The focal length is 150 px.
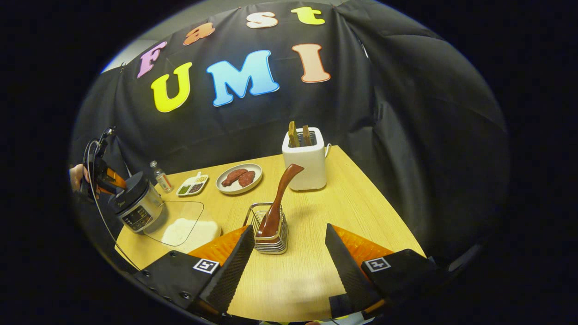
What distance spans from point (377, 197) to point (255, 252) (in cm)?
36.7

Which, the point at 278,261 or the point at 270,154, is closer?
the point at 278,261

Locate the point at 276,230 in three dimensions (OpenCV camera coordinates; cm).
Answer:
(-2.4, 14.5, 25.0)

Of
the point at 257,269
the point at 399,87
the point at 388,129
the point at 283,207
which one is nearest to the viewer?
the point at 257,269

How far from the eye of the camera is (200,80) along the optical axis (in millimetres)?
548

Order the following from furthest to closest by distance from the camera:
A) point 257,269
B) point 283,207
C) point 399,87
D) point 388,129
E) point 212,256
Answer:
point 388,129, point 399,87, point 283,207, point 257,269, point 212,256

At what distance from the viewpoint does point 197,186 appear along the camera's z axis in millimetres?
559

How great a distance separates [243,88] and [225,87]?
9.7cm

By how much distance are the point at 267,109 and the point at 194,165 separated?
562mm

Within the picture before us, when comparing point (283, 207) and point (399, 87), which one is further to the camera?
point (399, 87)

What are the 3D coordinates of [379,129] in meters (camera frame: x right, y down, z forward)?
(0.511, -0.220, 0.707)

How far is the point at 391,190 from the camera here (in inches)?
27.34

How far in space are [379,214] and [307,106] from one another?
25.39 inches

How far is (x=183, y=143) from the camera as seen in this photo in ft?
2.242

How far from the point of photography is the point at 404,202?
1.938 ft

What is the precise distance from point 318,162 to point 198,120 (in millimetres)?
664

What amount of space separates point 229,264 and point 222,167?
2.339 feet

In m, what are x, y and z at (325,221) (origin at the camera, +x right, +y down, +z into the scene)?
(0.091, 0.168, 0.333)

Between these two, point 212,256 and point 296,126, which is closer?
point 212,256

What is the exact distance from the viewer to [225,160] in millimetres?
774

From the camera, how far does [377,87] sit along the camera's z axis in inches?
24.72

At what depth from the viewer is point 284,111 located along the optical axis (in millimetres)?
708

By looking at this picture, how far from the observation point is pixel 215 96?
24.12 inches
